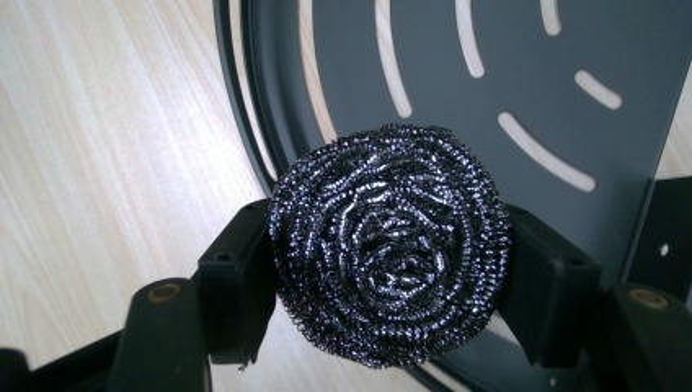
**In the picture, is the dark slotted corner tray at x=624, y=40 further left or further right than the round steel-wool scourer at x=390, y=216?**
right

**In this photo, would you say the round steel-wool scourer at x=390, y=216 is down or up from the dark slotted corner tray at x=624, y=40?**
down

**Is the round steel-wool scourer at x=390, y=216 too wide to go between the gripper's fingers at their full opening of 6cm?**
no

**Does moving the dark slotted corner tray at x=624, y=40 to where the round steel-wool scourer at x=390, y=216 is mean moving it farther from the camera or closer to the camera?**
closer

